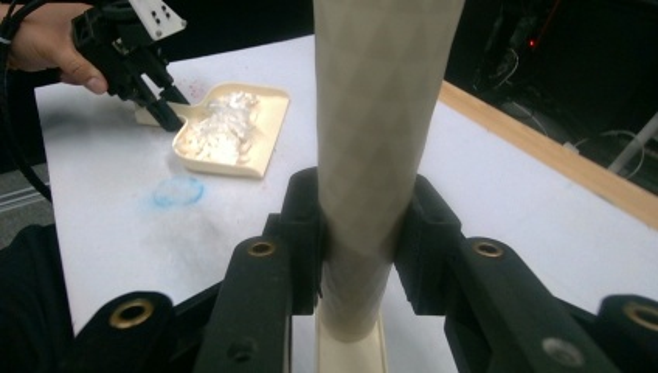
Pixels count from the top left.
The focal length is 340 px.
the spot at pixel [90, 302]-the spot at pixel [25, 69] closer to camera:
The spot at pixel [90, 302].
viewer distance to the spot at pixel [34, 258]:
0.34 meters.
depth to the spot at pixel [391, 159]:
0.07 meters.
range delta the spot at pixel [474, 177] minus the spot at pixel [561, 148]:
-0.09 meters.
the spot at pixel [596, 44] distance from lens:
1.49 meters.
